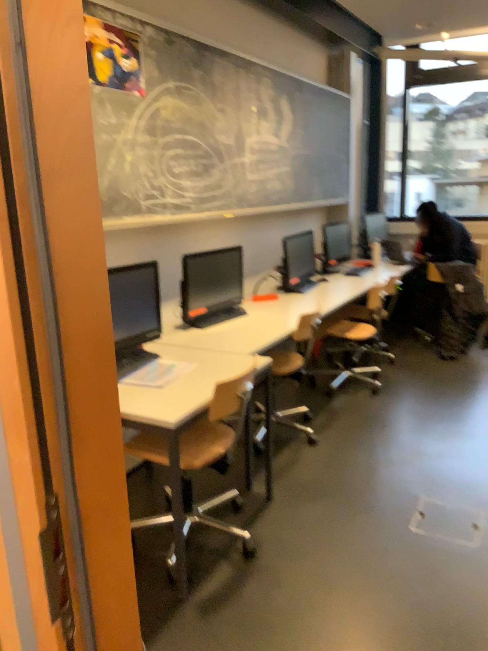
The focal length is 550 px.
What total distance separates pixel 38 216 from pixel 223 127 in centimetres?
316

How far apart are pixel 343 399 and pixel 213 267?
1364mm

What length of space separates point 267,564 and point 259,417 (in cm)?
70

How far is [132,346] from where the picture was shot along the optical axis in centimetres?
265

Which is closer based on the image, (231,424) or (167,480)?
(167,480)

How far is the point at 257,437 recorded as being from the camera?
8.84 feet

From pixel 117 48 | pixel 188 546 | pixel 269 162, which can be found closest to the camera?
pixel 188 546

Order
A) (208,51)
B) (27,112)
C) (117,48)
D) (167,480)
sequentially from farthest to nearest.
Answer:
(208,51) > (117,48) > (167,480) > (27,112)

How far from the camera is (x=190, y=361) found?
2.47 m

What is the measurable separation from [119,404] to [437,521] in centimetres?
153

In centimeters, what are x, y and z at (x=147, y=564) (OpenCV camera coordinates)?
(-37, 96, 213)

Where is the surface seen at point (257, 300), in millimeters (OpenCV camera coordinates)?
(94, -125, 3725)

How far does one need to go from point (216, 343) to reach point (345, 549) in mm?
1123

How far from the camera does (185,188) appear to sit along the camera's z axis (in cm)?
327

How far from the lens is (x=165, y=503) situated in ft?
6.94

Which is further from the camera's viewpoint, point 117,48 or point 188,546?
point 117,48

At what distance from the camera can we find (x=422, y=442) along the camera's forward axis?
3.19 meters

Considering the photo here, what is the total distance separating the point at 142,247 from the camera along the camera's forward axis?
11.0 feet

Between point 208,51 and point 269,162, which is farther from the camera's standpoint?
point 269,162

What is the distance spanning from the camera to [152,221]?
10.2 ft

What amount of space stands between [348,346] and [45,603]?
3944 mm

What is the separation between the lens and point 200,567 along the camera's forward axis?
7.17 ft

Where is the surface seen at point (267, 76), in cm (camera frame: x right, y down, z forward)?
(18, -180, 405)
